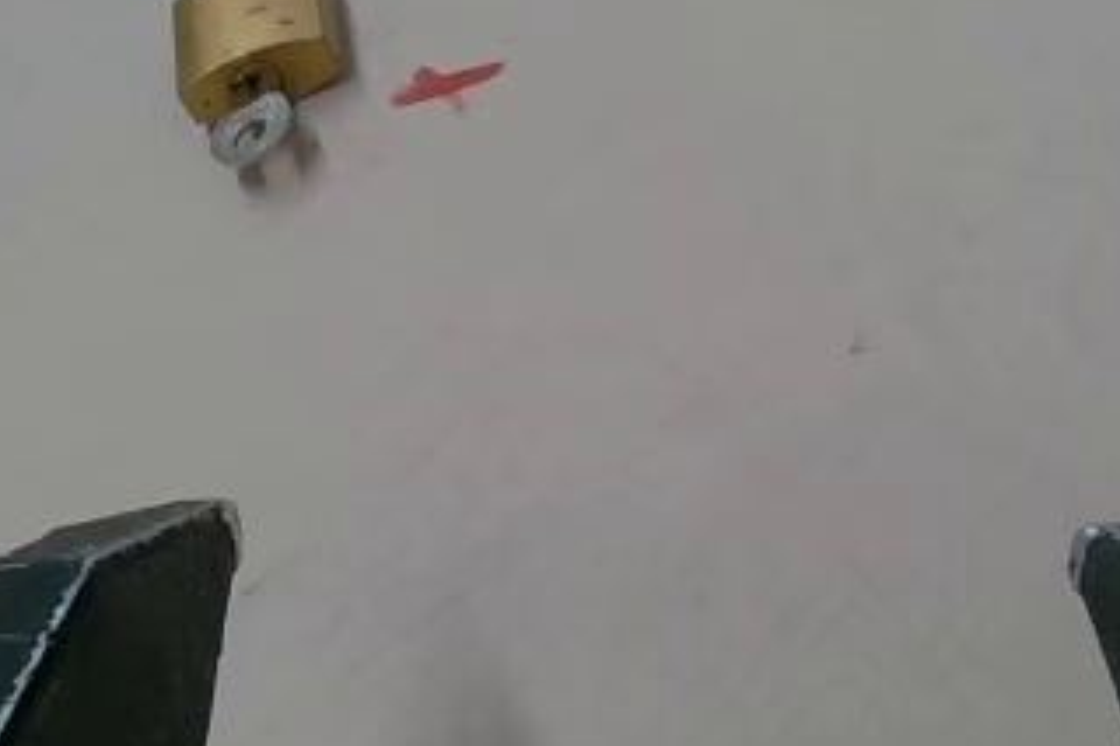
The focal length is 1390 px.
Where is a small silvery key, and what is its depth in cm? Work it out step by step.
Position in the image: (250, 131)
Opposite edges: (218, 156), (294, 106)
Size in the image = √((294 − 218)² + (156 − 106)²) = 91 px
True size ≈ 1.4 cm
Depth = focal length × true size / size in the image = 1390 × 1.4 / 91 = 21.4 cm
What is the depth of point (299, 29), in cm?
20.8
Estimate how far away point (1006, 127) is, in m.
0.175
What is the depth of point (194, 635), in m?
0.093
